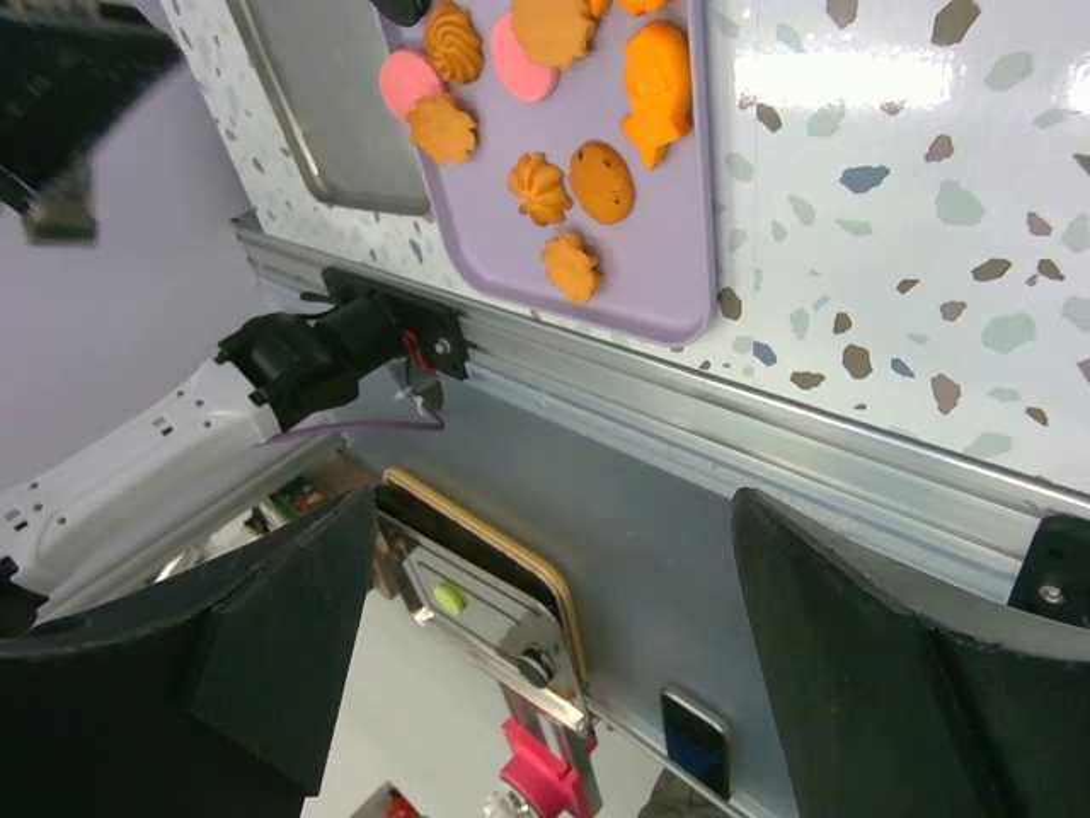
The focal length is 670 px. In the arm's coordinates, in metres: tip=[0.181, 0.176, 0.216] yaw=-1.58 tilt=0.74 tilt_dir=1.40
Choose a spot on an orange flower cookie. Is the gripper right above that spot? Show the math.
Orange flower cookie: pixel (452, 41)
Going straight down, the gripper lands at: (916, 189)
Error right in the image ≈ -0.249 m
Error up in the image ≈ 0.013 m
Image right, in the arm's axes = (cos(yaw), sin(yaw)) = (cos(-1.58), sin(-1.58)) = (-0.009, -1.000)
Image up, in the arm's axes = (-sin(yaw), cos(yaw)) = (1.000, -0.009)
Move = error right × image right + error up × image up = -0.249 × (-0.009, -1.000) + 0.013 × (1.000, -0.009) = (0.015, 0.249) m
Target = tip + move = (0.181, 0.176) + (0.015, 0.249) = (0.196, 0.425) m
Length of the move = √(0.015² + 0.249²) = 0.249 m
Lined up (within 0.02 m)? 0.249 ≥ 0.02, so no
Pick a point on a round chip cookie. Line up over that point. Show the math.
Round chip cookie: pixel (600, 178)
Going straight down, the gripper lands at: (916, 189)
Error right in the image ≈ -0.150 m
Error up in the image ≈ -0.037 m
Image right, in the arm's axes = (cos(yaw), sin(yaw)) = (cos(-1.58), sin(-1.58)) = (-0.009, -1.000)
Image up, in the arm's axes = (-sin(yaw), cos(yaw)) = (1.000, -0.009)
Move = error right × image right + error up × image up = -0.150 × (-0.009, -1.000) + (-0.037) × (1.000, -0.009) = (-0.036, 0.150) m
Target = tip + move = (0.181, 0.176) + (-0.036, 0.150) = (0.145, 0.326) m
Length of the move = √((-0.036)² + 0.150²) = 0.154 m
Lined up already (within 0.02 m)? 0.154 ≥ 0.02, so no
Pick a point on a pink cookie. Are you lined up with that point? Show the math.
Pink cookie: pixel (411, 80)
Going straight down, the gripper lands at: (916, 189)
Error right in the image ≈ -0.291 m
Error up in the image ≈ -0.016 m (as if seen from straight overhead; perspective puts the point's pixel above the landing spot)
Image right, in the arm's axes = (cos(yaw), sin(yaw)) = (cos(-1.58), sin(-1.58)) = (-0.009, -1.000)
Image up, in the arm's axes = (-sin(yaw), cos(yaw)) = (1.000, -0.009)
Move = error right × image right + error up × image up = -0.291 × (-0.009, -1.000) + (-0.016) × (1.000, -0.009) = (-0.013, 0.291) m
Target = tip + move = (0.181, 0.176) + (-0.013, 0.291) = (0.168, 0.467) m
Length of the move = √((-0.013)² + 0.291²) = 0.291 m
Lined up (within 0.02 m)? 0.291 ≥ 0.02, so no
